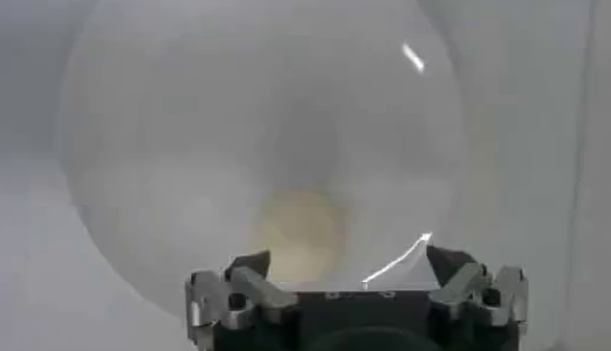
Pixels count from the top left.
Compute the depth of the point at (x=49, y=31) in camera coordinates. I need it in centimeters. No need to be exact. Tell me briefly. The point at (x=49, y=31) lies at roughly 28 cm from the camera.
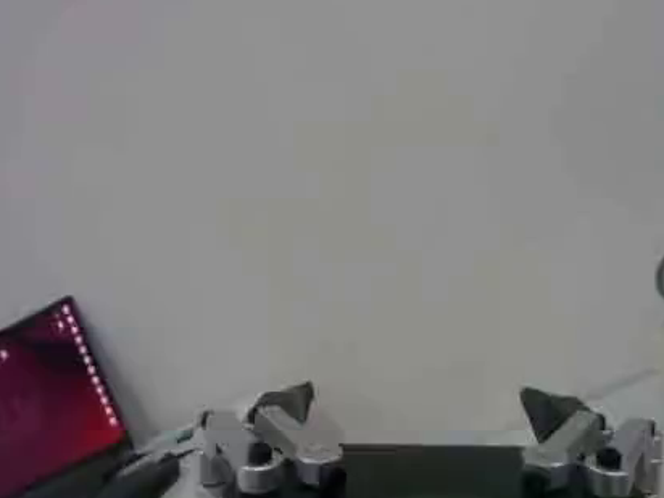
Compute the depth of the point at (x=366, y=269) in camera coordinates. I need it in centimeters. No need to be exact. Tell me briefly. The point at (x=366, y=269) lies at roughly 72 cm from the camera.
